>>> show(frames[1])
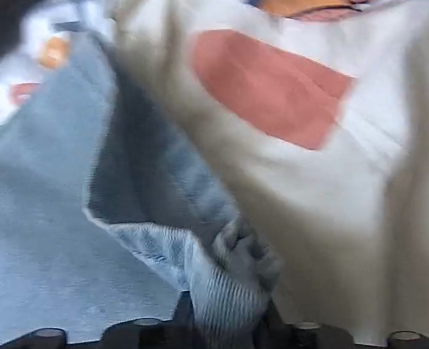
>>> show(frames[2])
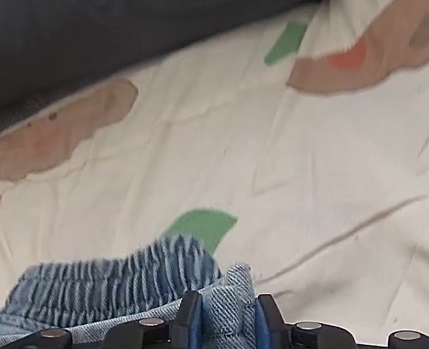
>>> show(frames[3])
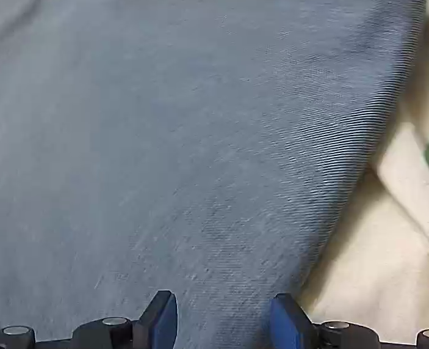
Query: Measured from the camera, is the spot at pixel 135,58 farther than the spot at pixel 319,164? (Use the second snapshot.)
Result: Yes
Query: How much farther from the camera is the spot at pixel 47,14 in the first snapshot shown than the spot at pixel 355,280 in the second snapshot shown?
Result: 5.5 cm
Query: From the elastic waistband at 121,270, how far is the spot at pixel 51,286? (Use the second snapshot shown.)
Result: Around 5.0 cm
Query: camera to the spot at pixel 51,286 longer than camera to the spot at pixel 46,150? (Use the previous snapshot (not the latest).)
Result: No
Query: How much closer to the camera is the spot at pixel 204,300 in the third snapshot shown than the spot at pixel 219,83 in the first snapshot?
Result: 5.2 cm
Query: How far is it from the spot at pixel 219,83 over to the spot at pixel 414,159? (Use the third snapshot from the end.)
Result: Around 10.9 cm
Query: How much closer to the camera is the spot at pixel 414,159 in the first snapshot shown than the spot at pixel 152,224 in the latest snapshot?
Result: 3.8 cm
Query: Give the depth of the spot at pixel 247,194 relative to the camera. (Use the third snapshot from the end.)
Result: Around 21.3 cm
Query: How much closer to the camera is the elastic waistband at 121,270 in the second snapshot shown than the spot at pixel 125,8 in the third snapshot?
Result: 7.3 cm
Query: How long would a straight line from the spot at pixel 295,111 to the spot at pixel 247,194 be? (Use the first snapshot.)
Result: Around 4.8 cm
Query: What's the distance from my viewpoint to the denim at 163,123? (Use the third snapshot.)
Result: Around 23.4 cm
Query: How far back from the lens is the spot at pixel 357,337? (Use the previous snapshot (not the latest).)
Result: Around 22.0 cm
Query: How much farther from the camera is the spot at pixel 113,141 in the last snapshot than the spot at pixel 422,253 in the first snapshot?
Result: 8.6 cm
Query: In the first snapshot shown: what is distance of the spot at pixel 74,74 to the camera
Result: Around 25.1 cm
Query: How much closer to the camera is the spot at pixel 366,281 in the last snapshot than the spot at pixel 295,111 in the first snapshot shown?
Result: 6.2 cm
